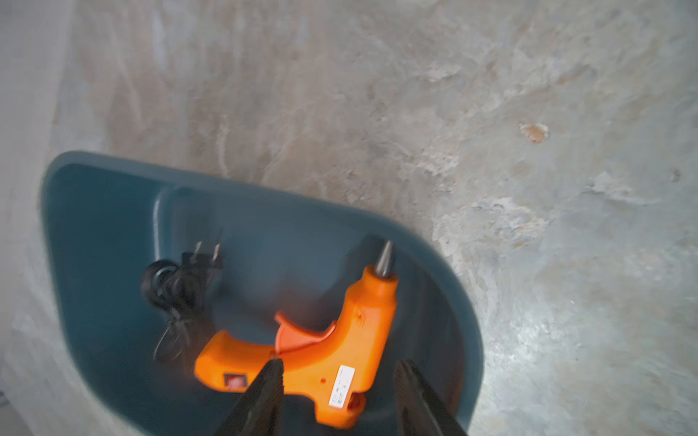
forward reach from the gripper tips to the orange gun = 3 centimeters
